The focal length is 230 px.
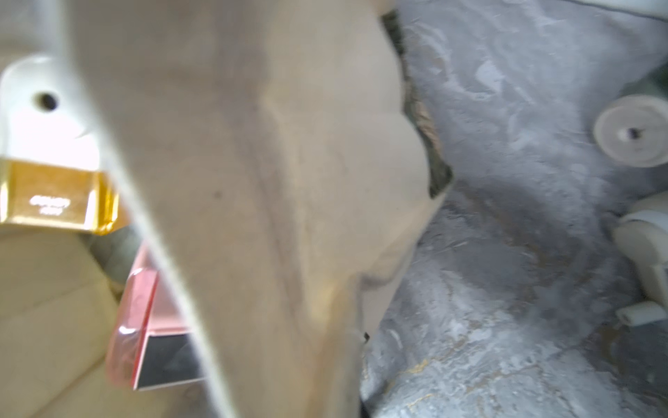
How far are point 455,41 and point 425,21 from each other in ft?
0.141

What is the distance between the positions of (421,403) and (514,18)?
1.147ft

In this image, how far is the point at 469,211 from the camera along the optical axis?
8.24 inches

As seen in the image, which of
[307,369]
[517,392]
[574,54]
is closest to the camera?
[307,369]

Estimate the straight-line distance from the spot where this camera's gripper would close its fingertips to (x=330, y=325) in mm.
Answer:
9

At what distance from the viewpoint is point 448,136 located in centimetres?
22.9

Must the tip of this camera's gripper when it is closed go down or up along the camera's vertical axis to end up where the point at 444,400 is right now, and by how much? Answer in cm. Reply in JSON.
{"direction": "down", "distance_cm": 9.2}

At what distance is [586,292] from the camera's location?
0.175 metres

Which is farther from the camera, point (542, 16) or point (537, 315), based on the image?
point (542, 16)

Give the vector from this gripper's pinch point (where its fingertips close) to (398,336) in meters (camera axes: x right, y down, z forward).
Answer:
(0.063, 0.055, 0.107)

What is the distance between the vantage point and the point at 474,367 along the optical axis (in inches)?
7.23

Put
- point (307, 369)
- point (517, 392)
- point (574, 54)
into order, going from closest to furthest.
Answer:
point (307, 369)
point (517, 392)
point (574, 54)

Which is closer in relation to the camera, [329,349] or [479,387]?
[329,349]

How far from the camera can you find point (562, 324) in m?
0.175

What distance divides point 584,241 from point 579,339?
0.223 feet

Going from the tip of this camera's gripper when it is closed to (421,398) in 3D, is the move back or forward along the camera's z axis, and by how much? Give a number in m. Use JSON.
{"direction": "forward", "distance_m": 0.093}

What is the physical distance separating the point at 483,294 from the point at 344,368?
17.6 cm

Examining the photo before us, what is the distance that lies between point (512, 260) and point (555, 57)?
7.26 inches

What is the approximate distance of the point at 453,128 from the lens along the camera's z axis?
22.9 cm

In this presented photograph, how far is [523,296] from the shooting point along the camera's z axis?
185 mm

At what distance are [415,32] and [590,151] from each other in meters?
0.197

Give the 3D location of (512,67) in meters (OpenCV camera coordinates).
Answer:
(0.182, -0.125, 0.227)

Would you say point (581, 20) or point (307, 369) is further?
point (581, 20)

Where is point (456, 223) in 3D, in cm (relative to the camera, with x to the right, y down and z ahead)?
(11.8, 1.5, 21.0)

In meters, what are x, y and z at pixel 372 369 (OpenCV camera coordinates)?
(0.041, 0.132, 0.202)

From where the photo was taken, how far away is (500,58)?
9.15 inches

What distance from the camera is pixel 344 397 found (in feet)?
0.201
